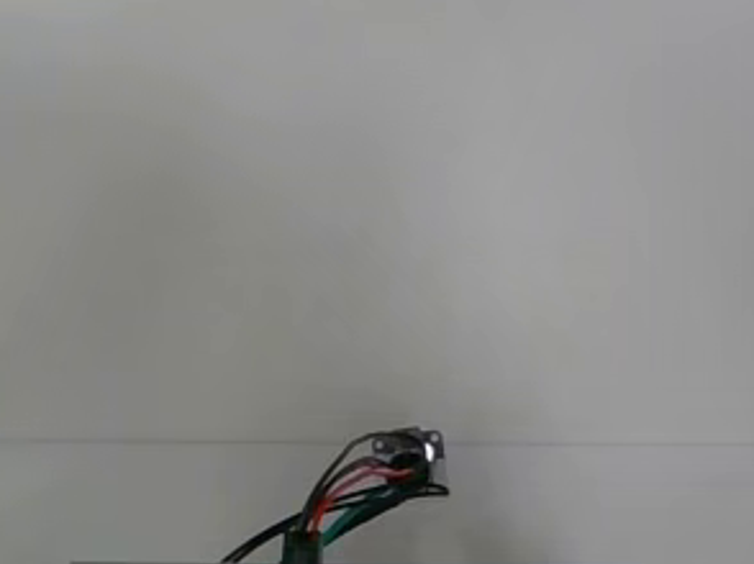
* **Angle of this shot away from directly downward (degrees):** 38
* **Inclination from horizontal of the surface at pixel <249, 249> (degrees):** 0
